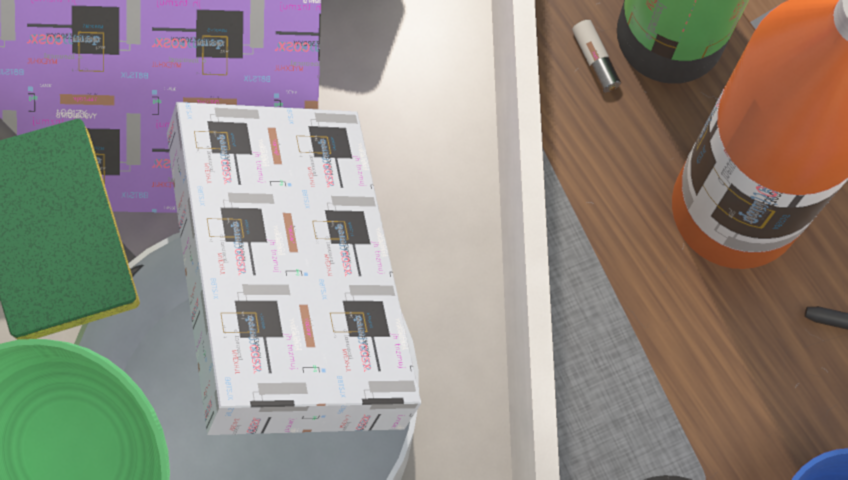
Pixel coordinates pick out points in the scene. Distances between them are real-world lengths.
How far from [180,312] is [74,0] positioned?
0.211m

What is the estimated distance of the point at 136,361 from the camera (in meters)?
0.986

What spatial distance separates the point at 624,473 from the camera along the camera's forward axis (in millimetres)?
977

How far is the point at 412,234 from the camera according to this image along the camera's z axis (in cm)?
101.8

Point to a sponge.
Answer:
(58, 235)

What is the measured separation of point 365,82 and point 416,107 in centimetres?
3.9

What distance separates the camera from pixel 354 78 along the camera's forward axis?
1.049m

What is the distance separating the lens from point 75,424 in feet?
2.773

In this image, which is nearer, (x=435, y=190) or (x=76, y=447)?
(x=76, y=447)

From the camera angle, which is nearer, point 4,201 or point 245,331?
point 245,331

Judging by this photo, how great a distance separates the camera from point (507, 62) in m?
0.935

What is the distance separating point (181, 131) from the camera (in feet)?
2.836

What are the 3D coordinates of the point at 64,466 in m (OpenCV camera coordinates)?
(-0.198, 0.125, 0.848)

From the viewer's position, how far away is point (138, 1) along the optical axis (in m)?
0.928

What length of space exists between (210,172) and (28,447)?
182mm

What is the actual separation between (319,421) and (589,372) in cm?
24.8

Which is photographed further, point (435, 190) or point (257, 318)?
point (435, 190)

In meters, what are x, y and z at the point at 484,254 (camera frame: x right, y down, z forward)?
(0.040, 0.010, 1.014)
